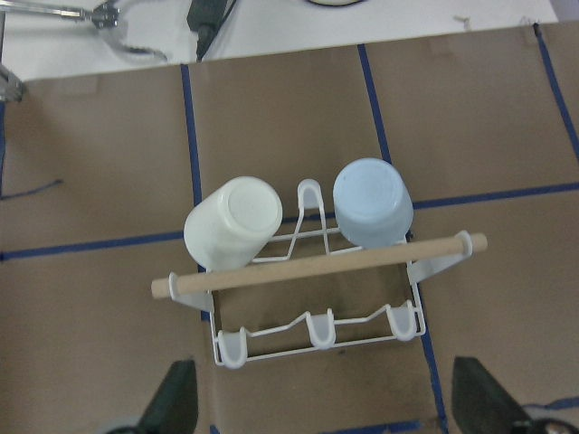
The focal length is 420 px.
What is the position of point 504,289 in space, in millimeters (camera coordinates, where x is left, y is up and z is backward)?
(-240, -82, -475)

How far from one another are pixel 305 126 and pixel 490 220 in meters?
0.25

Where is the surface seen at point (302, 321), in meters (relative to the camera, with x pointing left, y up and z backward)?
(-0.012, -0.116, -0.466)

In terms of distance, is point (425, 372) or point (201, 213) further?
point (425, 372)

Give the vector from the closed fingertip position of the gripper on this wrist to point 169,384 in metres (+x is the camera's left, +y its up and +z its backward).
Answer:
(0.049, 0.007, 0.033)

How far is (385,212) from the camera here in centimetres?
34.9

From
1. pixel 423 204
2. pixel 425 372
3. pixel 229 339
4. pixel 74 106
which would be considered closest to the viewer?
pixel 229 339

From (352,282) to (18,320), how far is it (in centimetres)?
37.7

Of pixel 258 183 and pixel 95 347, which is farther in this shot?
pixel 95 347

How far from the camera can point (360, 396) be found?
0.45 metres

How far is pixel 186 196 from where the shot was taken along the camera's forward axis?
0.51 m

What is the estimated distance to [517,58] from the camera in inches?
21.85

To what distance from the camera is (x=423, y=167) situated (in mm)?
515

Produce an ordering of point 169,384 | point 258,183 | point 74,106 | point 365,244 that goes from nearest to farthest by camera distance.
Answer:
point 169,384 < point 258,183 < point 365,244 < point 74,106

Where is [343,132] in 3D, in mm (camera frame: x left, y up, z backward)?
(-65, 106, -528)

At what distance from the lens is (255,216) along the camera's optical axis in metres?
0.34

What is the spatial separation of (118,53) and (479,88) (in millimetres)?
524

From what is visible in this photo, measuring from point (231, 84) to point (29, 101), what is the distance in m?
0.26

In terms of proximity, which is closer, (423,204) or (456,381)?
(456,381)

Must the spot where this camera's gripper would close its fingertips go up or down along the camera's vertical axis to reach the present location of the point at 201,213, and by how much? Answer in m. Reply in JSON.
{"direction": "up", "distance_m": 0.060}

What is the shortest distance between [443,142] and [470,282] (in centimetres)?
17.4

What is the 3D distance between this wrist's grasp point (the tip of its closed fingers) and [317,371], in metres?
0.31

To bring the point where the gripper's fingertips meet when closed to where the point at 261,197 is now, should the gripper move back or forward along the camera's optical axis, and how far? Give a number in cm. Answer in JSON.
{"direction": "forward", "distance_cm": 19.0}

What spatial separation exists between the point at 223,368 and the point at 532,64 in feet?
1.79

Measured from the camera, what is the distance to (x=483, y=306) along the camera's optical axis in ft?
1.54

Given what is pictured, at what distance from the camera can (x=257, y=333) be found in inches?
18.08

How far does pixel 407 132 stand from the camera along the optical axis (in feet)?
1.73
